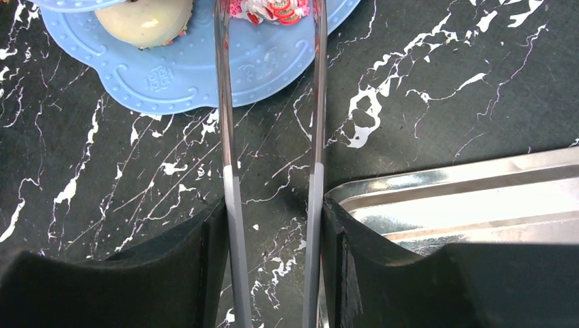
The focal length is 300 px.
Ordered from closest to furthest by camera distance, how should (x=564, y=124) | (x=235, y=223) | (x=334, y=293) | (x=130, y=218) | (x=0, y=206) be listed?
(x=334, y=293)
(x=235, y=223)
(x=564, y=124)
(x=130, y=218)
(x=0, y=206)

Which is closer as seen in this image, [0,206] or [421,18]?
[421,18]

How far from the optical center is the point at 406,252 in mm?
78

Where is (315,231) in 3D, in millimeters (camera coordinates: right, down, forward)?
(11, 28, 129)

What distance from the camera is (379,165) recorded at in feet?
0.67

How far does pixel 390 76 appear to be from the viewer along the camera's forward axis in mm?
202

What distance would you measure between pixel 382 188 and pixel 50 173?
0.28 metres

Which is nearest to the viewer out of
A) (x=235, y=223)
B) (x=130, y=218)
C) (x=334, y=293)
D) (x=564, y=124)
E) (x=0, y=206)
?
(x=334, y=293)

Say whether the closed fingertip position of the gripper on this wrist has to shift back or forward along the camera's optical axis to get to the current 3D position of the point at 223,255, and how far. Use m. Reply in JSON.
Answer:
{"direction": "back", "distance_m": 0.022}

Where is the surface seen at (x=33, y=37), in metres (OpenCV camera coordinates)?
(-0.221, -0.111, 0.253)

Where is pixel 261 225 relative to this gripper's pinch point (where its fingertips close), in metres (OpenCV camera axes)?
(-0.014, 0.026, 0.071)

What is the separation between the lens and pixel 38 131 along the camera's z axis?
10.02 inches

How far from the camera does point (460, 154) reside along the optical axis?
19.5 cm

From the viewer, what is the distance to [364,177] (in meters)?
0.21

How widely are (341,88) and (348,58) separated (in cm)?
2.1

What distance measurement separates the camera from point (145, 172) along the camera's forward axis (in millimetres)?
237

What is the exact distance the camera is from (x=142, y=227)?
0.782 ft

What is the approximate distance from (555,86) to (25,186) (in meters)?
0.41

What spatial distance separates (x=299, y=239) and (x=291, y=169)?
5.1 centimetres

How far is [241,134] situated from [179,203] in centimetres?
7.3

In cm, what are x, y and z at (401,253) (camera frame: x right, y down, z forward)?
(2.8, 2.2, 7.5)

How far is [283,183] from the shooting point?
21.7cm

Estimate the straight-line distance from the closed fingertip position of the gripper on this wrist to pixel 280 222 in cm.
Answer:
7.2

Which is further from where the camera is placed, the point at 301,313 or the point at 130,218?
the point at 130,218

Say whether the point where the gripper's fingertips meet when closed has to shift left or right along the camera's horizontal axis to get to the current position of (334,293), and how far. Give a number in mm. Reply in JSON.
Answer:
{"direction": "right", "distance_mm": 22}

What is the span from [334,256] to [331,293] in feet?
0.06
